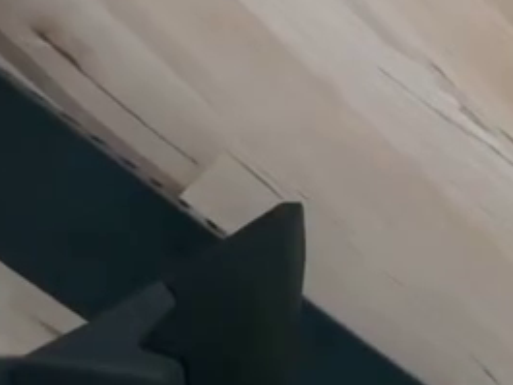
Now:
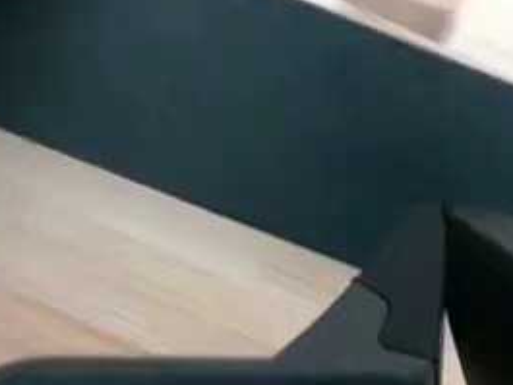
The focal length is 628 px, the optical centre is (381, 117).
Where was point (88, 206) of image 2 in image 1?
out of view
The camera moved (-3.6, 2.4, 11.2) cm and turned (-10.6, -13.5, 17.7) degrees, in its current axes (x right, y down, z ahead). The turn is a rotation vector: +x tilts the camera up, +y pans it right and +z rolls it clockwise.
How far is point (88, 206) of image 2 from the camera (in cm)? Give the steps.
Same point in image 1: out of view, so can't triangulate
Depth ≈ 18.7 cm
